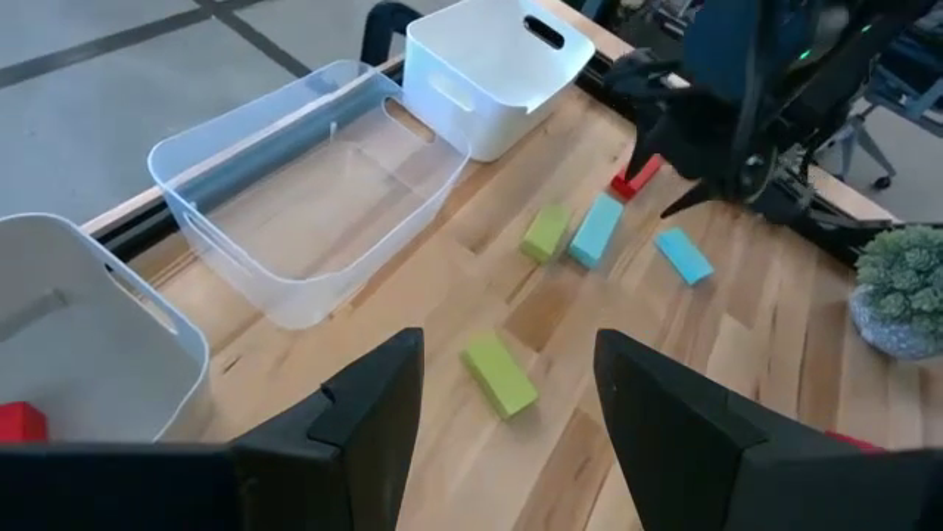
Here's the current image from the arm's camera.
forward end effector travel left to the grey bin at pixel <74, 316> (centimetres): 16.8
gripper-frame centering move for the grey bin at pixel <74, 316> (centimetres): 25.9 to the left, 7.2 down
